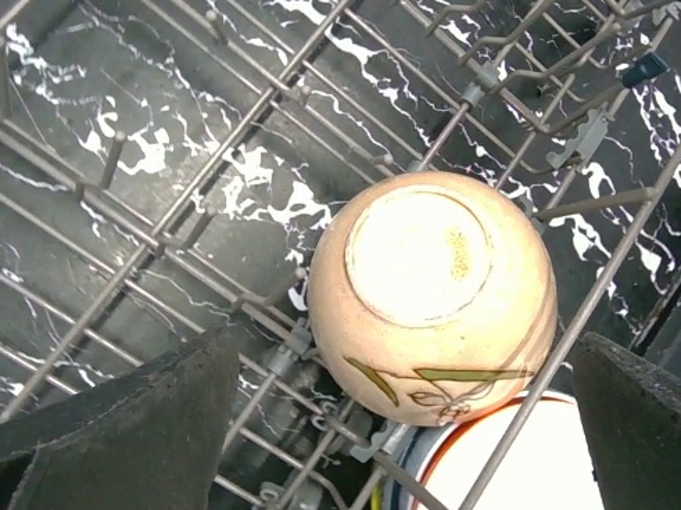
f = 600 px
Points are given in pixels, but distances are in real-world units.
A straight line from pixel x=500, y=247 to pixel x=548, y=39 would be 24 centimetres long.
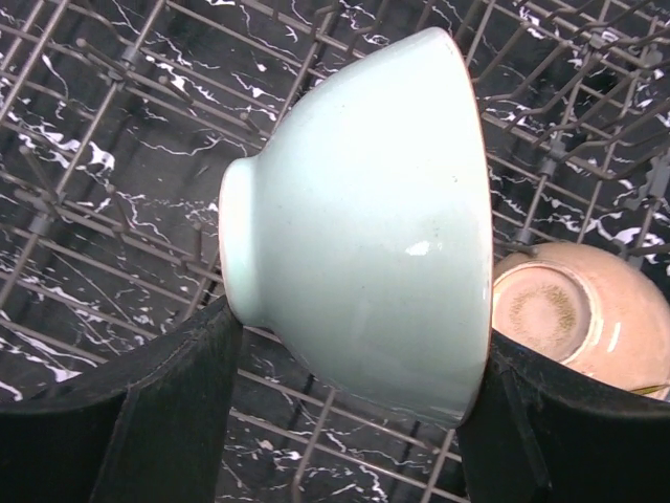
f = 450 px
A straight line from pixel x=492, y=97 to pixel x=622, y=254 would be 18 centimetres long.
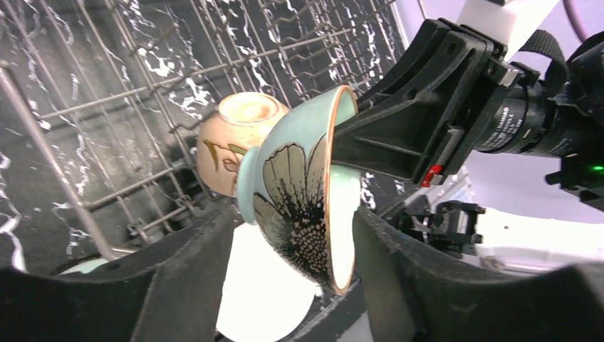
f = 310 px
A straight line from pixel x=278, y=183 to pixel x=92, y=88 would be 29 centimetres long.
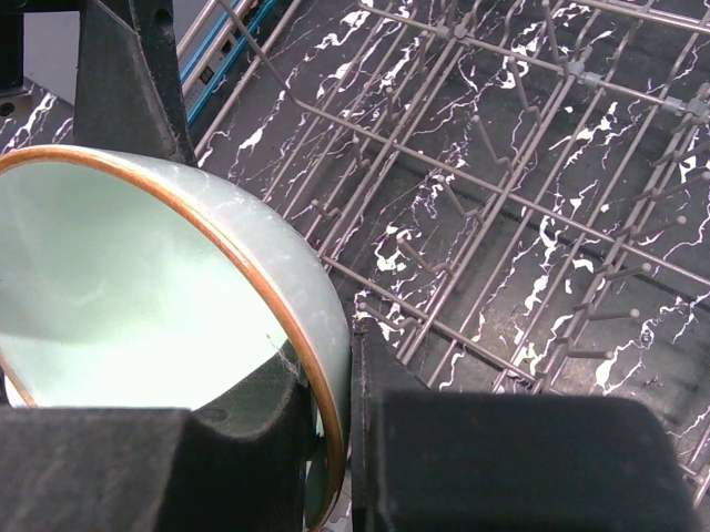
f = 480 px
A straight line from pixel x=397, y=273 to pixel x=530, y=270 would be 10 centimetres long.
